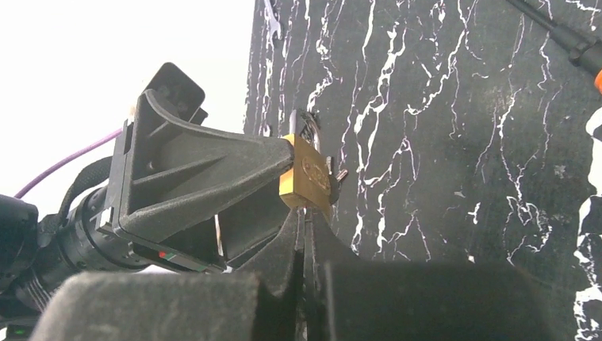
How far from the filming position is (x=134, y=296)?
33 millimetres

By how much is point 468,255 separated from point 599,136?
115mm

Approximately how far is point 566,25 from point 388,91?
0.509 ft

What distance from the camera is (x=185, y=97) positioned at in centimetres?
26.1

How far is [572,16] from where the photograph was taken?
0.200 m

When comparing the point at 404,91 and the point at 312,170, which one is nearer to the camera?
the point at 312,170

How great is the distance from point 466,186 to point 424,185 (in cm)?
4.0

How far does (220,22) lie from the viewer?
670 millimetres

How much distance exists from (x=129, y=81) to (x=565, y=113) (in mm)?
641

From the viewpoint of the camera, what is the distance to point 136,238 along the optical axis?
158 mm

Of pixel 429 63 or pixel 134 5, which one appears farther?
pixel 134 5

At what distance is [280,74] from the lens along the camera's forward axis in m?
0.538

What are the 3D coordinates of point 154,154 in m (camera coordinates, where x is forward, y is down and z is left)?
(0.187, -0.009, 0.079)

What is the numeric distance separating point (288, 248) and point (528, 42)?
0.225m

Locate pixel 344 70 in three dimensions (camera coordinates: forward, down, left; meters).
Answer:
(0.395, -0.116, -0.050)

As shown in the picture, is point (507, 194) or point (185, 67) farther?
point (185, 67)

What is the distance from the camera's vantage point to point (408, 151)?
0.308 m

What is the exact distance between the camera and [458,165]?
265 millimetres

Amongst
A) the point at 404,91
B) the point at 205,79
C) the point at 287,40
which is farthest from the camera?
the point at 205,79

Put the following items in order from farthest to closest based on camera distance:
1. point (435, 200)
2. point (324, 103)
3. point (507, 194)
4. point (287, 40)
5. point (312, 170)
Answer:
point (287, 40) → point (324, 103) → point (435, 200) → point (507, 194) → point (312, 170)

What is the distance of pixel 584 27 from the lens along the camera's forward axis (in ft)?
0.638

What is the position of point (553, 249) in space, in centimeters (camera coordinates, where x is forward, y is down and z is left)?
(20.5, 4.9, -15.5)

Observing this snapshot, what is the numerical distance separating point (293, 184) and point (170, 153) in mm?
82
